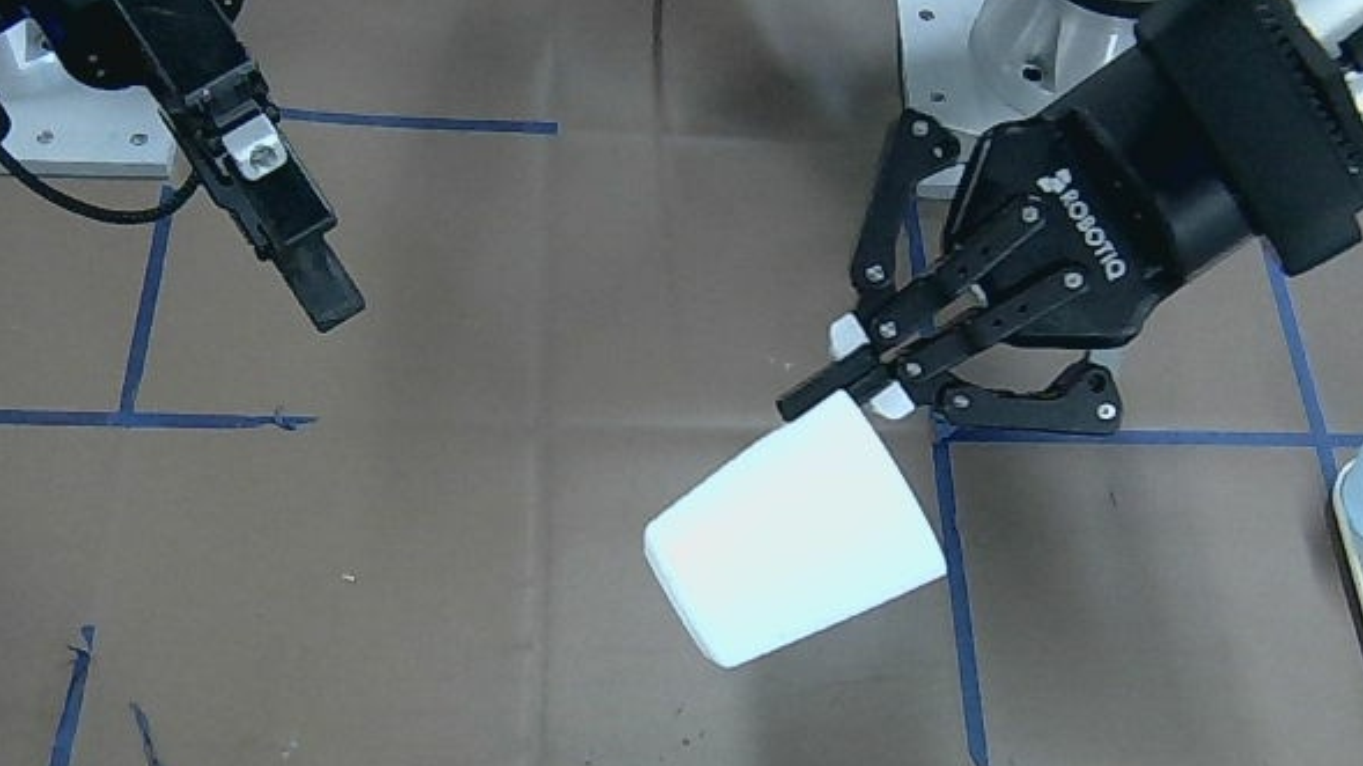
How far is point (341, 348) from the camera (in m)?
0.994
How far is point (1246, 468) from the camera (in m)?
0.983
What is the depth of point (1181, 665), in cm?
91.0
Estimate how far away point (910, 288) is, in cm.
53.5
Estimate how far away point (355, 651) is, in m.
0.896
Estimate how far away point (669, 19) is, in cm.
113.9
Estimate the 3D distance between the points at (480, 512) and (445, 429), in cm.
5.9
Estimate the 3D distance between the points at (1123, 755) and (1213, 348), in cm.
30.1
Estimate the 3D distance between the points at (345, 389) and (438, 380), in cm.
5.6
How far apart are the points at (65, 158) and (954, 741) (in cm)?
67.7
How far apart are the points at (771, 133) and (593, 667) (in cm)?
41.9
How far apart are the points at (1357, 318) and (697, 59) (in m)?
0.474
